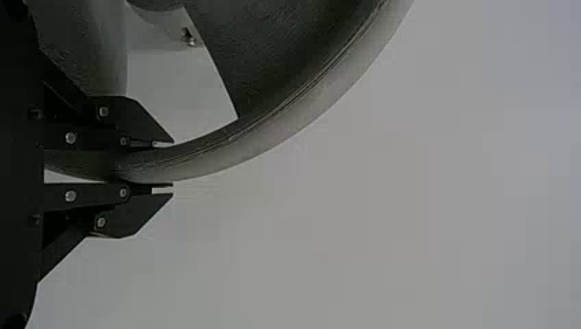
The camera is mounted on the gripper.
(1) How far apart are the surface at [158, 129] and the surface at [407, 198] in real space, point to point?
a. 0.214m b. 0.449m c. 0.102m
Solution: a
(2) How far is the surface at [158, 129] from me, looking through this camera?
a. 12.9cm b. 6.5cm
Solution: a
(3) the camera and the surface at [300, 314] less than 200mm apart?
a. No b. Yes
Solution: a
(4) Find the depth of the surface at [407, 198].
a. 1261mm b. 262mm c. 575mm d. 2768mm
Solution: b
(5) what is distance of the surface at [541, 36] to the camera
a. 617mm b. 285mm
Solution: b
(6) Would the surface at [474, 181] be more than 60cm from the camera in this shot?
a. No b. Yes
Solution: a
